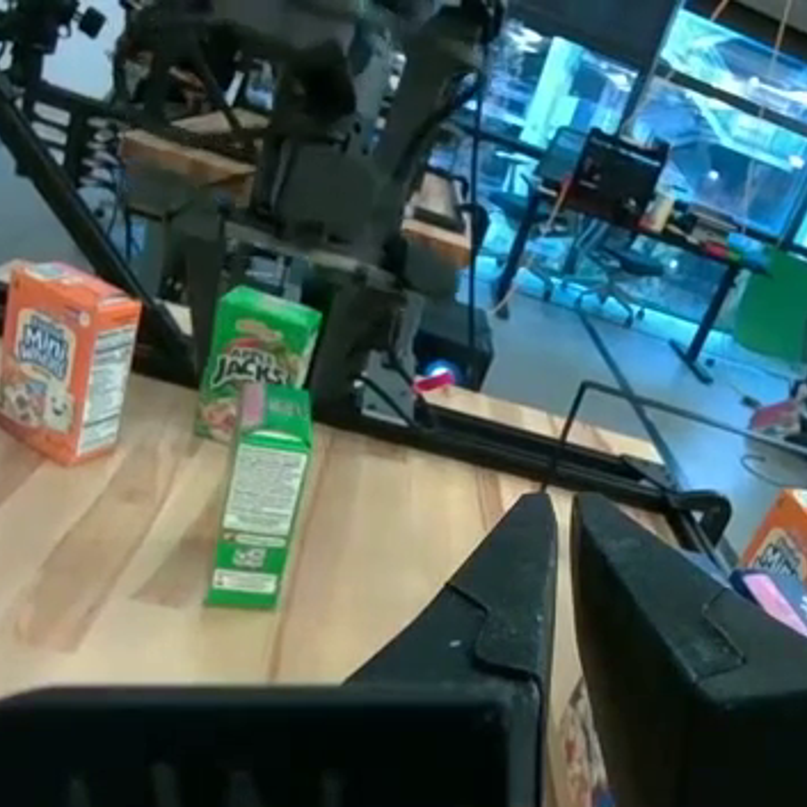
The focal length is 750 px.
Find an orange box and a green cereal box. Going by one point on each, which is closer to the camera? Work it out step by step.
Orange box: pixel (69, 330), depth ~ 49.0 cm
Green cereal box: pixel (264, 341), depth ~ 58.2 cm
Depths: 49.0 < 58.2
Closer to the camera: orange box
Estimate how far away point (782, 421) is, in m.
3.849
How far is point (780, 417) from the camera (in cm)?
384.6
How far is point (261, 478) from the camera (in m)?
0.407
